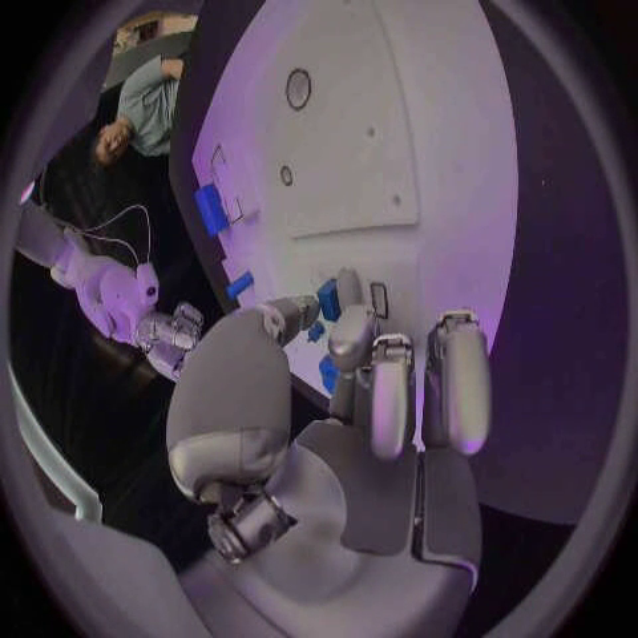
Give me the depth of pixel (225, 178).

0.153 meters from the camera.

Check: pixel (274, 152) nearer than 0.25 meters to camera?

yes

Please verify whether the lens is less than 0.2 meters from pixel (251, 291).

no

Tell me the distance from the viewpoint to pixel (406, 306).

It's roughly 0.111 meters from the lens.

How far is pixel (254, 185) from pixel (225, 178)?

Roughly 0.040 meters.

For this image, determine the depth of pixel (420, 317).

Maybe 0.110 meters.

